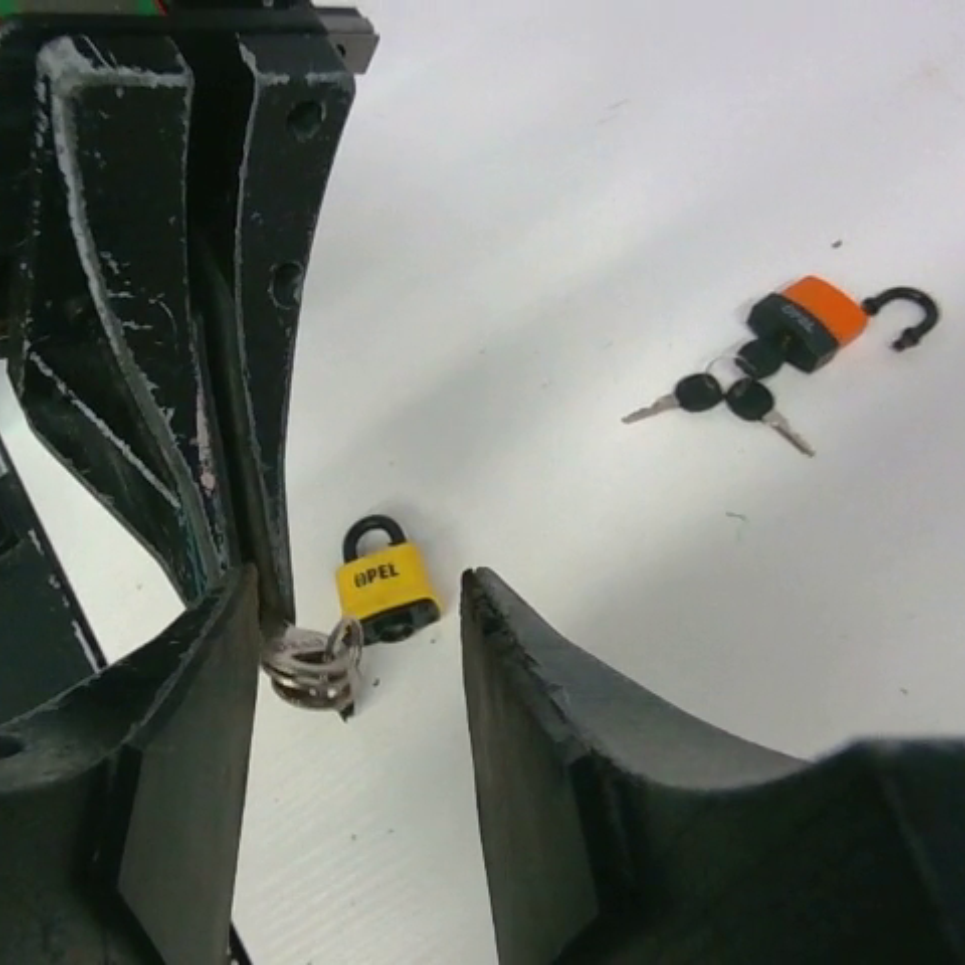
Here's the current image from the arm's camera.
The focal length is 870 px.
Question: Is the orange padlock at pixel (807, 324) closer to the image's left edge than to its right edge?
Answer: no

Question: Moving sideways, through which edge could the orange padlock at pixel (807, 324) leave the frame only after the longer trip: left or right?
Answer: left

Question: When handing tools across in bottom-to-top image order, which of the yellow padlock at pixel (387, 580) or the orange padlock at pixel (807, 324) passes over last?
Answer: the orange padlock

